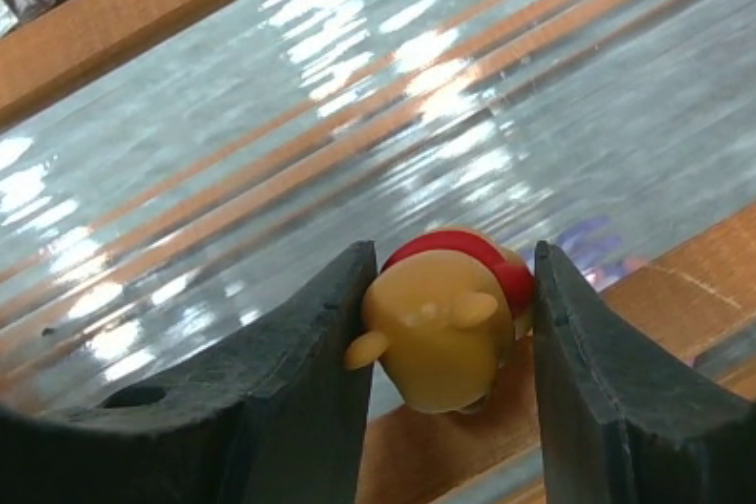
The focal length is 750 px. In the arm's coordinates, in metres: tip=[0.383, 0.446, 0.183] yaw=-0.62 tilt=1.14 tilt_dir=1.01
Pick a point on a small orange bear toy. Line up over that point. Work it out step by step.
Small orange bear toy: at (451, 298)
Going straight down, the gripper lands at: (453, 262)
Offset right in the picture ≈ 0.004 m
Offset up in the picture ≈ -0.008 m
Picture right, in the arm's axes = (cos(yaw), sin(yaw)) = (cos(-0.62), sin(-0.62)) = (0.814, -0.581)
Picture up, in the arm's axes = (-sin(yaw), cos(yaw)) = (0.581, 0.814)
Move = offset right * picture right + offset up * picture up = 0.004 * (0.814, -0.581) + (-0.008) * (0.581, 0.814) = (-0.001, -0.009) m
New position = tip + move = (0.383, 0.446) + (-0.001, -0.009) = (0.382, 0.437) m
Distance to move = sqrt((-0.001)^2 + (-0.009)^2) = 0.009 m
Lined up before the move (within 0.02 m)? 0.009 < 0.02, so yes
